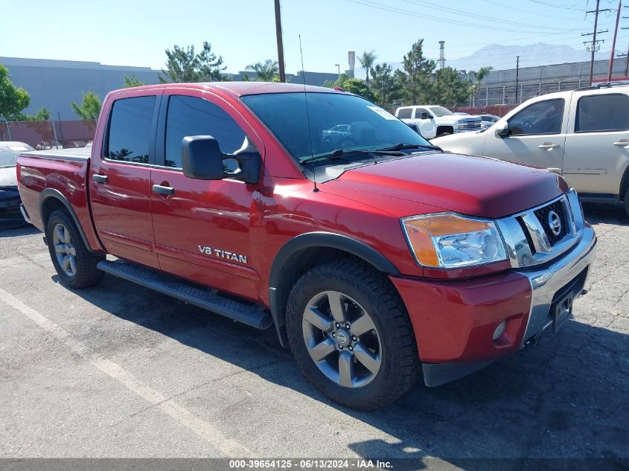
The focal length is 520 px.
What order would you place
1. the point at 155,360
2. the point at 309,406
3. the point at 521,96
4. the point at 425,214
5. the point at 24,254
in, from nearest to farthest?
the point at 425,214 < the point at 309,406 < the point at 155,360 < the point at 24,254 < the point at 521,96

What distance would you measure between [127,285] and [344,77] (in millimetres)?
67504

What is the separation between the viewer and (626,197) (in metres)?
7.00

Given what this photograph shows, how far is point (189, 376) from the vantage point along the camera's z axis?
3.54 meters

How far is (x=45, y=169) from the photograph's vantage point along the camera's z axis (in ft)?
17.3

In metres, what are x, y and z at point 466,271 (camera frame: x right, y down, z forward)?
(0.73, 0.17, 2.52)

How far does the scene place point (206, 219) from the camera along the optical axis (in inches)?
140

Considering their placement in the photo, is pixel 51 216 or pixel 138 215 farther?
pixel 51 216

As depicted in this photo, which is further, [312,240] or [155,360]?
[155,360]

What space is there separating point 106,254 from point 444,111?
64.1 ft

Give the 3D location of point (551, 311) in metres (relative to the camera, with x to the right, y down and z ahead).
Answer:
(1.30, 0.42, 2.86)

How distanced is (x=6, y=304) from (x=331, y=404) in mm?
3783

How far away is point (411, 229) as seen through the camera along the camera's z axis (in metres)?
2.59

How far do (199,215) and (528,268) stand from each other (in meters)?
2.12

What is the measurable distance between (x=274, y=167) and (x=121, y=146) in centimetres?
194

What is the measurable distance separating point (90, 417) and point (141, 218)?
160 centimetres

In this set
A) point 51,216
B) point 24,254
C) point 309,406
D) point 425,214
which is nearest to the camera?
point 425,214

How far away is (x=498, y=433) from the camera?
2768 millimetres

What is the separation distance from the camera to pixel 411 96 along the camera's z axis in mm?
50750

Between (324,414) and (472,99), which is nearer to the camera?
(324,414)

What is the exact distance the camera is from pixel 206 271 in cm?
373

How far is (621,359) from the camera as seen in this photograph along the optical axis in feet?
11.4

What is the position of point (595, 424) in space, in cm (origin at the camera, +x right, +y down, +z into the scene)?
(151, 102, 280)
